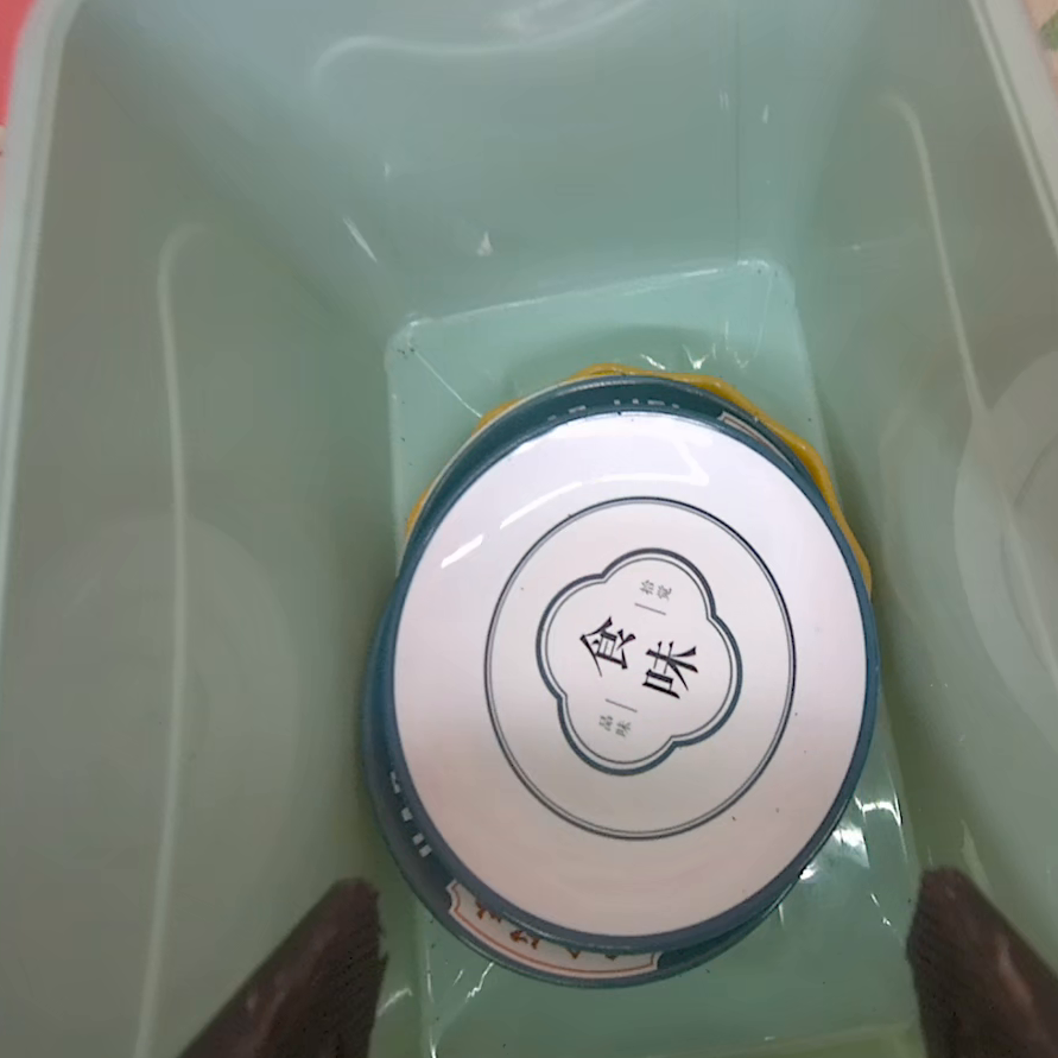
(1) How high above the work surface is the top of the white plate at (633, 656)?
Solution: roughly 6.1 centimetres
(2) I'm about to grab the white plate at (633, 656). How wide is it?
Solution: roughly 17.4 centimetres
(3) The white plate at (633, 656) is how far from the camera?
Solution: roughly 29.8 centimetres
